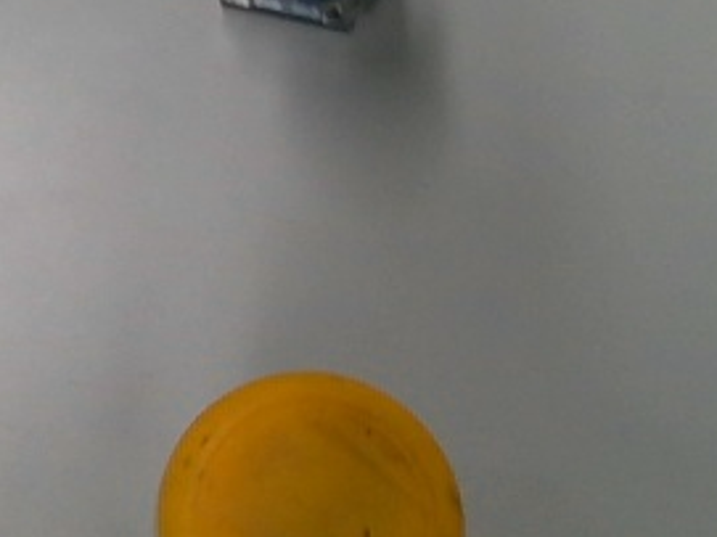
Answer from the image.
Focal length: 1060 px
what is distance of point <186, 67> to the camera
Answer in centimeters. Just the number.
22.8

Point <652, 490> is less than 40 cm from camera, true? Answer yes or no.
Yes

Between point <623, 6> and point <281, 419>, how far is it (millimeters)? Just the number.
159

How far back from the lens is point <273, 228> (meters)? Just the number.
0.219

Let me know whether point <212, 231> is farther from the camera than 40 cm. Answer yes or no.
No

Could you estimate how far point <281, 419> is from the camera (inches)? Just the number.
5.1

